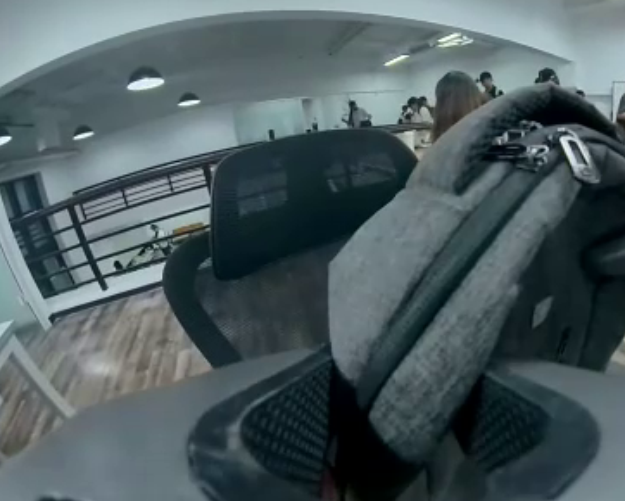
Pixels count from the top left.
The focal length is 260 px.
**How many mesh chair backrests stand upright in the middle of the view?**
Just one.

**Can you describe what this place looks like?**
It looks like an indoor workspace with white walls, a wood-look floor and a dark railing. A mesh-backed chair and a piece of luggage fill the foreground, and several people are gathered in the background.

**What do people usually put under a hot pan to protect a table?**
A trivet or heat mat.

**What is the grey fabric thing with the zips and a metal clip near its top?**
It's a grey backpack.

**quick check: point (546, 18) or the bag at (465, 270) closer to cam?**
The bag at (465, 270)

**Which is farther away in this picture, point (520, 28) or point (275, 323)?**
Point (520, 28)

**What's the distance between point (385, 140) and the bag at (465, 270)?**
~0.345 metres

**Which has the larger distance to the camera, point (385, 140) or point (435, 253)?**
Point (385, 140)

